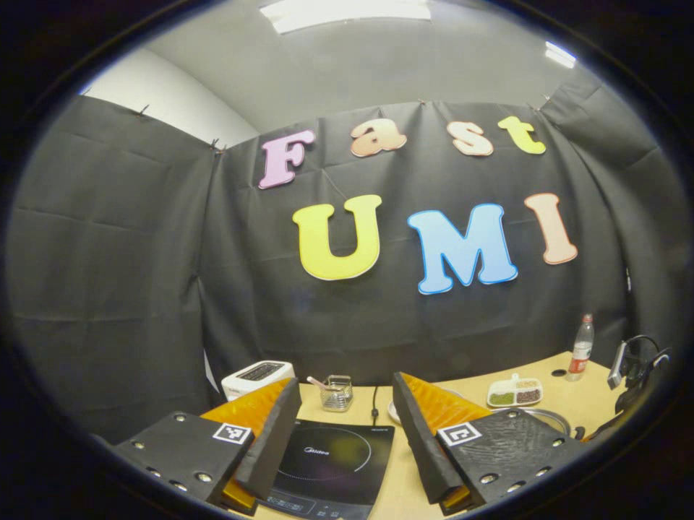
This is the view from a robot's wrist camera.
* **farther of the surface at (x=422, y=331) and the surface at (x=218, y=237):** The surface at (x=218, y=237)
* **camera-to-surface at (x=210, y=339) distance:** 0.856 m
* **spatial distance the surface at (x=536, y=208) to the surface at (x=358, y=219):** 0.705 m
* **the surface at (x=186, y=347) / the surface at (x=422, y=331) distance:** 0.933 m
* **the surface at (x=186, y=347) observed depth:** 0.728 m
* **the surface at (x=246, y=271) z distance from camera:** 0.881 m
